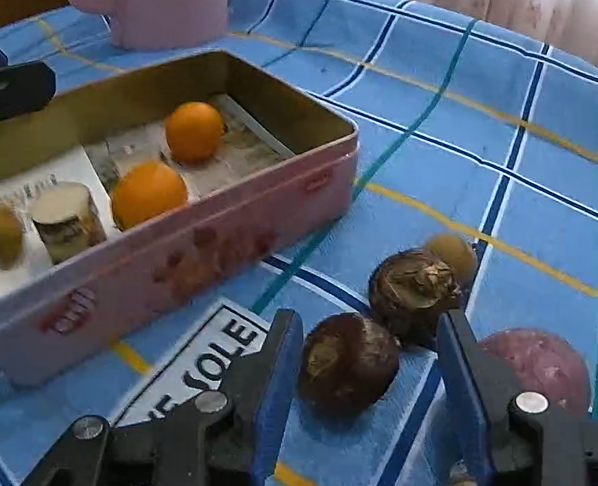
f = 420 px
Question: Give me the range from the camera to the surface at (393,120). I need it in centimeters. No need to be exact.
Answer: About 31 cm.

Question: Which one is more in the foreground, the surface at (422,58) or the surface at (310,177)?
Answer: The surface at (310,177).

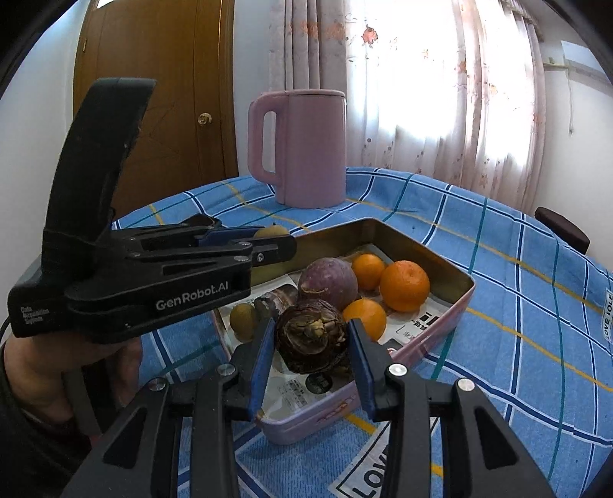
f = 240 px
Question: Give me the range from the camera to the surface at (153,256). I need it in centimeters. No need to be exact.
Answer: About 9 cm.

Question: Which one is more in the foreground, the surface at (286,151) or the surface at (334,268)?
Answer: The surface at (334,268).

